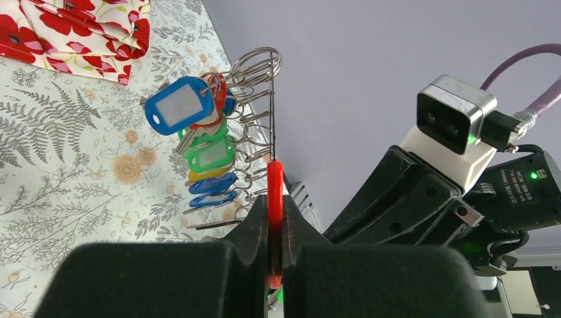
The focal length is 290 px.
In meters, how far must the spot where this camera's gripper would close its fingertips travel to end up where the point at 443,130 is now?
0.129

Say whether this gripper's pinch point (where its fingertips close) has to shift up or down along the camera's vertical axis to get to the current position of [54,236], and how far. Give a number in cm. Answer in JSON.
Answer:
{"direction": "down", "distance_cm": 7.1}

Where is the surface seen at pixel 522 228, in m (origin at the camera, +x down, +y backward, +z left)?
(0.056, -0.237, -0.203)

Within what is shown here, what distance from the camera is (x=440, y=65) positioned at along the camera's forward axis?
0.586 m

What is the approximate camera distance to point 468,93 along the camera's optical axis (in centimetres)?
18.0

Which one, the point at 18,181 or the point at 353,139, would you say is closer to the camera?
the point at 18,181

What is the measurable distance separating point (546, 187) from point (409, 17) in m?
0.479

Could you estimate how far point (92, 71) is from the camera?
1.381 feet

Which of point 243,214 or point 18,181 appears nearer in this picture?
point 18,181

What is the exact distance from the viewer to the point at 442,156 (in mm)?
205

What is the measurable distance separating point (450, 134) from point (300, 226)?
0.149 metres

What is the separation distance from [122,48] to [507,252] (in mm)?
582

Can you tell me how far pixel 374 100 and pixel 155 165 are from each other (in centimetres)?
49.9

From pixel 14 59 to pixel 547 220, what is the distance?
58.8cm

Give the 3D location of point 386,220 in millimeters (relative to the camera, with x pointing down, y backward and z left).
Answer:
(40, -195, -72)

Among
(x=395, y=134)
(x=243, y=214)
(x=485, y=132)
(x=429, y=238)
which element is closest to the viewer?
(x=485, y=132)

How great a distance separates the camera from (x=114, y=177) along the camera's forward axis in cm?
41.7

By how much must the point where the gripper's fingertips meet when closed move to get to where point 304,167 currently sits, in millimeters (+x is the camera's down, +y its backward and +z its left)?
(-2, -686, -68)

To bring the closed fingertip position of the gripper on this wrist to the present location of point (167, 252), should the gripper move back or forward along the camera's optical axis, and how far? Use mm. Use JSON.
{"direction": "back", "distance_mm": 115}

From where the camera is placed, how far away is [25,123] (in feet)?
1.137

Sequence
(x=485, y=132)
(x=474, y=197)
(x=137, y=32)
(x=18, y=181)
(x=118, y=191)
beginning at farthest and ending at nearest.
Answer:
1. (x=137, y=32)
2. (x=118, y=191)
3. (x=18, y=181)
4. (x=474, y=197)
5. (x=485, y=132)

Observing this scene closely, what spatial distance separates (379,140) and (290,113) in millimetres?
245

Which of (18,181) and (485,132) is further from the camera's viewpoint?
(18,181)

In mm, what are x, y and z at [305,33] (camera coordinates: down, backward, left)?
(-310, -684, -56)

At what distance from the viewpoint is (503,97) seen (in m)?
0.559

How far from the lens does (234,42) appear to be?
0.754 metres

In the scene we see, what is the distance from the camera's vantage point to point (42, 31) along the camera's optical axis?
1.239 feet
